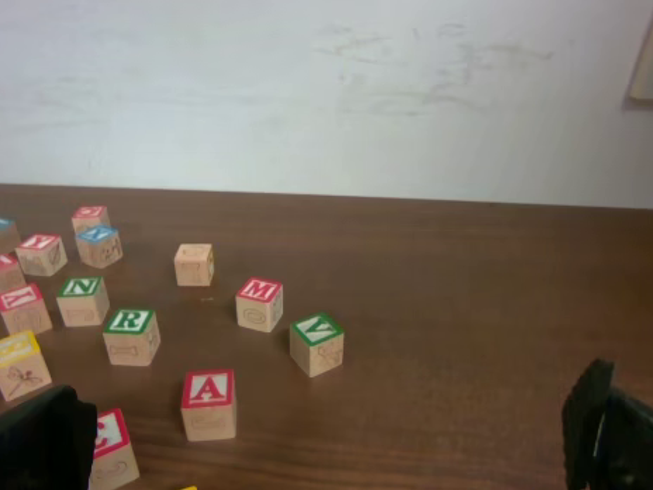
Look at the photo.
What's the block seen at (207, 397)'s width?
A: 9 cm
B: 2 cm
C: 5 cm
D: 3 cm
D

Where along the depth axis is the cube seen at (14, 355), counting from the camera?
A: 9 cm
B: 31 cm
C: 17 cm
B

